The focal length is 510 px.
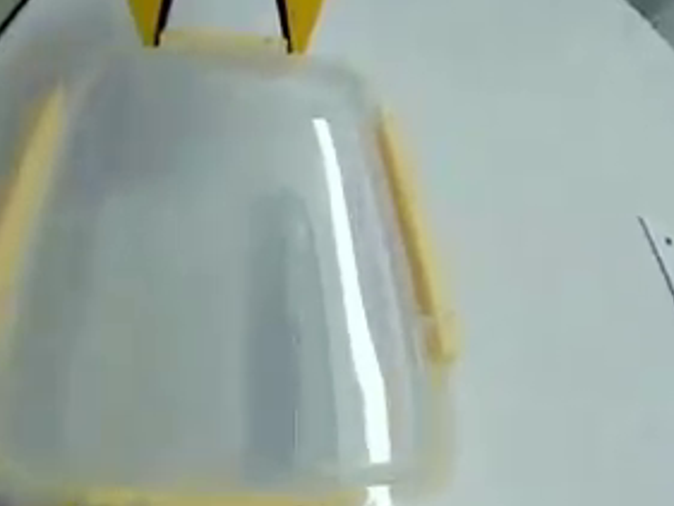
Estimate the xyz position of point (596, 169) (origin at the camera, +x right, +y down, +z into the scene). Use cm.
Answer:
(24.7, -8.1, 42.6)

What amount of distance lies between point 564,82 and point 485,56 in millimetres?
110

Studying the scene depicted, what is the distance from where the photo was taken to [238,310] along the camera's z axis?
22.9 cm

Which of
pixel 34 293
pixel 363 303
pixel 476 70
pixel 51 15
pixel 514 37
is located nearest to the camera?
pixel 34 293

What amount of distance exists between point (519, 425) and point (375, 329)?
9.7 cm

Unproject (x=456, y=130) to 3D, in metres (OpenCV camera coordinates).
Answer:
(0.099, -0.097, 0.390)

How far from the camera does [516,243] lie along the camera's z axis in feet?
1.078

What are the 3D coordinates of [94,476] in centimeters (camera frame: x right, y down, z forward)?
(-9.2, 8.8, 16.8)

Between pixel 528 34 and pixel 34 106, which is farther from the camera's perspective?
pixel 528 34

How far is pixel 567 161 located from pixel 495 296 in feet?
0.643

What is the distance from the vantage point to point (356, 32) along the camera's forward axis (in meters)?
0.455

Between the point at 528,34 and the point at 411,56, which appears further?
the point at 528,34

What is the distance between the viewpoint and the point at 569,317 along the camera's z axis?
0.303 m

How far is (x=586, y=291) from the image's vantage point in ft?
1.061

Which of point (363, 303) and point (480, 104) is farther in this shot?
point (480, 104)

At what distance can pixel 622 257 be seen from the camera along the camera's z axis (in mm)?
360

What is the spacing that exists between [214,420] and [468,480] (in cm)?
12.6

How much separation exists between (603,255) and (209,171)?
29.2 cm

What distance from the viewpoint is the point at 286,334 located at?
0.228 m

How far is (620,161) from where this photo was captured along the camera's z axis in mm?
453

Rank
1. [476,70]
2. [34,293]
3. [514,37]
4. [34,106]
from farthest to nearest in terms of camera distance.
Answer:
1. [514,37]
2. [476,70]
3. [34,106]
4. [34,293]

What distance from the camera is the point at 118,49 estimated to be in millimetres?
361

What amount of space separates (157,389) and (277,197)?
0.123m
